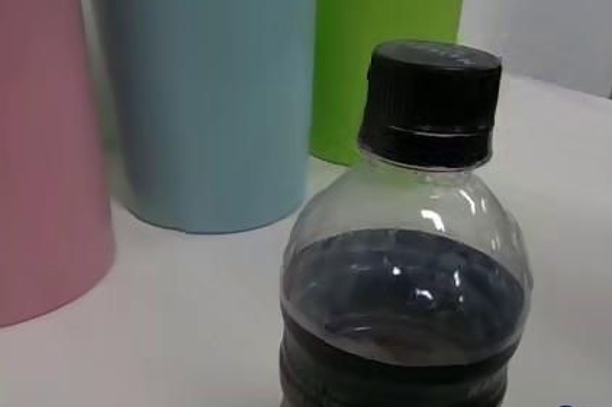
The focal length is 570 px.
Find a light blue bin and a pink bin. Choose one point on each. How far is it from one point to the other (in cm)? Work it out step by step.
Light blue bin: pixel (206, 25), depth: about 34.8 cm
Pink bin: pixel (57, 231), depth: about 32.2 cm
Gap across the image: about 15.0 cm
Depth gap = 34.8 - 32.2 = 2.6 cm
Straight-line distance = sqrt(gap across the image^2 + depth gap^2) = sqrt(15.0^2 + 2.6^2) = 15.2 cm
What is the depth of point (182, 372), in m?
0.299
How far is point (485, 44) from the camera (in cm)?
91.3
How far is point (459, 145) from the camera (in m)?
0.127
